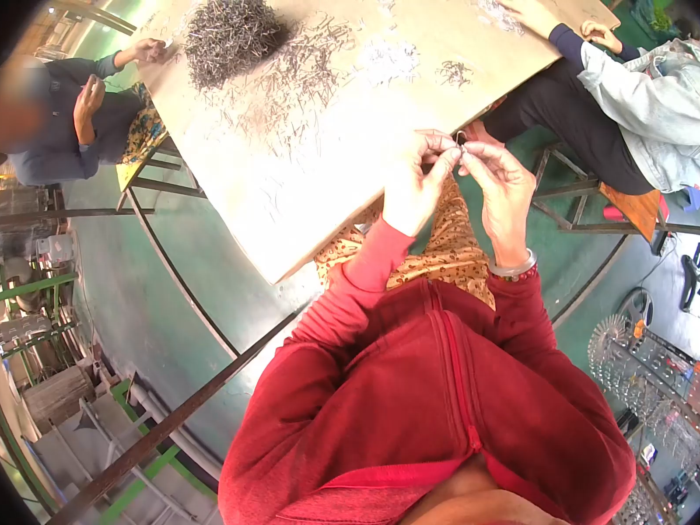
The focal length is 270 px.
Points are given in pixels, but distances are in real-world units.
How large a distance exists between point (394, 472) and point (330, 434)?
0.065 m

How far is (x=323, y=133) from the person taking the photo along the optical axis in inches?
16.03

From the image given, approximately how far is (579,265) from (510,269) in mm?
1218

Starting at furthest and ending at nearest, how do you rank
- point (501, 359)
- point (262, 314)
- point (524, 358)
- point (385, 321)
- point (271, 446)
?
point (262, 314) → point (385, 321) → point (524, 358) → point (501, 359) → point (271, 446)

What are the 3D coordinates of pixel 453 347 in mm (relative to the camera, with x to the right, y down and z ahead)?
(99, 82, 236)

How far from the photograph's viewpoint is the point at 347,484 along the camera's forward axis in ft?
0.362

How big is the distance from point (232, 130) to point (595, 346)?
46.26 inches

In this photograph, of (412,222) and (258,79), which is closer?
(412,222)

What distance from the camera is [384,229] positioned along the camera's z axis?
28.1cm

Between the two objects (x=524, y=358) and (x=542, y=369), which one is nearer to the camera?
(x=542, y=369)

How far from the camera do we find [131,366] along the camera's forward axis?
1709mm

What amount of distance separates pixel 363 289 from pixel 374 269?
2.9 cm

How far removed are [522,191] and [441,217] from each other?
481 millimetres

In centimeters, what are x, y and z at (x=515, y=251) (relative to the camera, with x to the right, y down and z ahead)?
(18.3, -1.3, 25.7)

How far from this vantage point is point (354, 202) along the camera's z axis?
1.352 feet

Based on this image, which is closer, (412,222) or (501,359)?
(501,359)

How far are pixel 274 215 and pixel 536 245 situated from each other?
116.0 cm

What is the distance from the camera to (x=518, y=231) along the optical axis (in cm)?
24.8

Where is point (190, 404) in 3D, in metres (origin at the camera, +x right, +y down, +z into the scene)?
(-0.417, 0.361, 0.530)

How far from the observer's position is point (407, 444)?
6.44 inches

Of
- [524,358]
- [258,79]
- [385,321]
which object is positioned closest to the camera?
[524,358]

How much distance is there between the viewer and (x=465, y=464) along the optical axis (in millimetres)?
148

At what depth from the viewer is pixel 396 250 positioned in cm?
28.7
